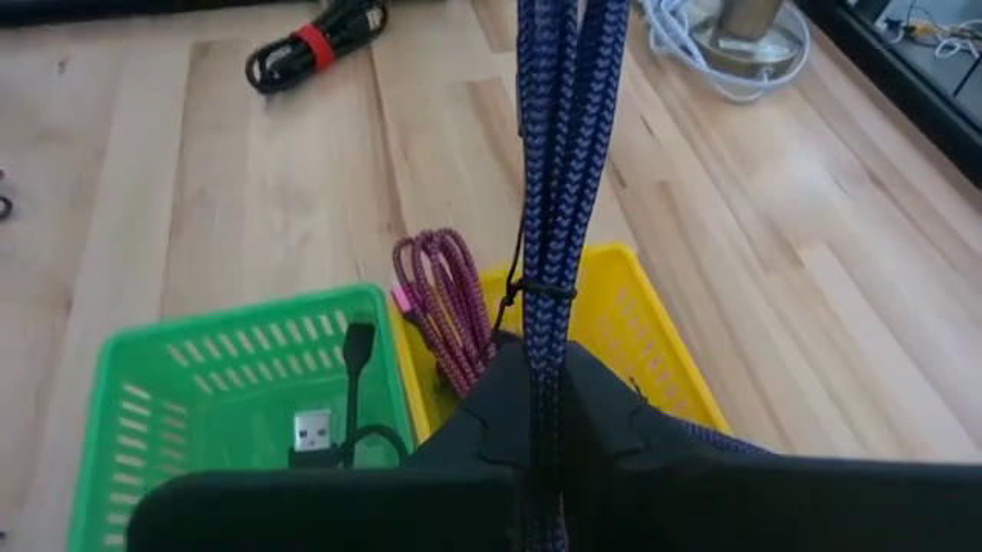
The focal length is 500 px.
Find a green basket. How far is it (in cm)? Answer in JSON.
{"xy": [209, 377], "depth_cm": 22.7}
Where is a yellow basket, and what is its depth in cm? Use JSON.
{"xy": [622, 327], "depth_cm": 23.6}
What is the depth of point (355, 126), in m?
0.34
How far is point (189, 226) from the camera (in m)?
0.30
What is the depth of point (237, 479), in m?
0.03
